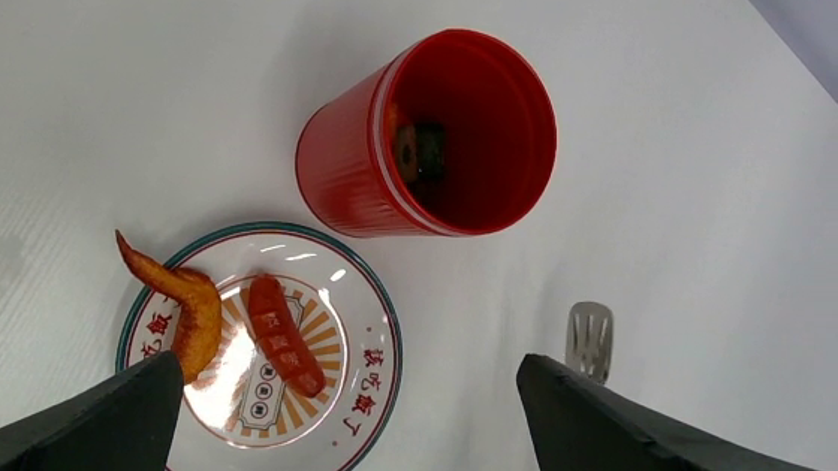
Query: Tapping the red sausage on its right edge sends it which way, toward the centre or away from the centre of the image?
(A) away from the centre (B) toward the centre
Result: A
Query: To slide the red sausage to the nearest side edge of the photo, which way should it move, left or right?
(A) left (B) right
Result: A
